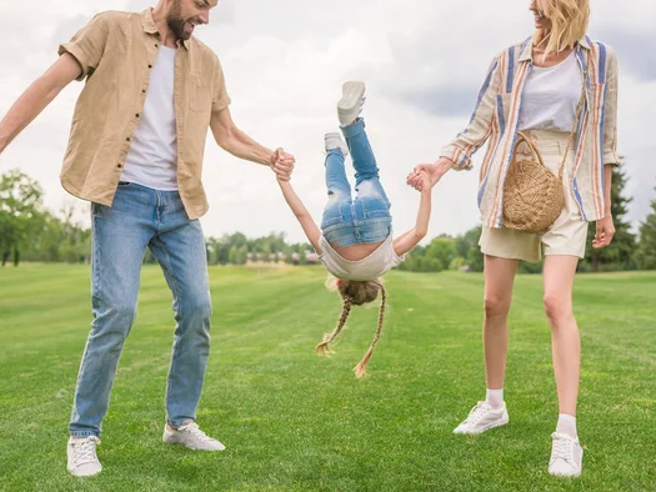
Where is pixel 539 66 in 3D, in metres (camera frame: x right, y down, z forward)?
(1.22, -1.04, 4.46)

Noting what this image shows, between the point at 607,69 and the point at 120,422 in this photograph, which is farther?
the point at 120,422

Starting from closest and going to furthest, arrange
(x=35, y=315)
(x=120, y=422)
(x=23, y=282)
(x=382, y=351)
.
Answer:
1. (x=120, y=422)
2. (x=382, y=351)
3. (x=35, y=315)
4. (x=23, y=282)

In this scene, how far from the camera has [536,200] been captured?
4.29m

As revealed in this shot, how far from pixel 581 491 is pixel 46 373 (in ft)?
22.1

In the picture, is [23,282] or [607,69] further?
[23,282]

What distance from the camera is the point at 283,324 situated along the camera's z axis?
16.0 m

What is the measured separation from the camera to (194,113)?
4.34 metres

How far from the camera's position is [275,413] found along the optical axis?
5730mm

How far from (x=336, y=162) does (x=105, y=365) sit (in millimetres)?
1779

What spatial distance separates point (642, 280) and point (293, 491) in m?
39.0

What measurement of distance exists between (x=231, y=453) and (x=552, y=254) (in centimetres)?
215

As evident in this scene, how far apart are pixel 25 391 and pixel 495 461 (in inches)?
200

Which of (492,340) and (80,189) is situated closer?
(80,189)

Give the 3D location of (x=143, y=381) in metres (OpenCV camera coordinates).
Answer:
(-1.85, 1.36, 7.76)

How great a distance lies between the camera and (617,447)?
4.49 m

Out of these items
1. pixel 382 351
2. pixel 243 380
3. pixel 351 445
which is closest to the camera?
pixel 351 445

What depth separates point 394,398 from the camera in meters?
6.28

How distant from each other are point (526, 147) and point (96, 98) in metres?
2.44

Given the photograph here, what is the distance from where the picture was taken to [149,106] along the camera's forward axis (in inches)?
167

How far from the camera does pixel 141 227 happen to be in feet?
13.7

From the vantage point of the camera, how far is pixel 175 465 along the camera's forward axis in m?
4.22

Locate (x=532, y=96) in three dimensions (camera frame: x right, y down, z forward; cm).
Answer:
(118, -86, 442)
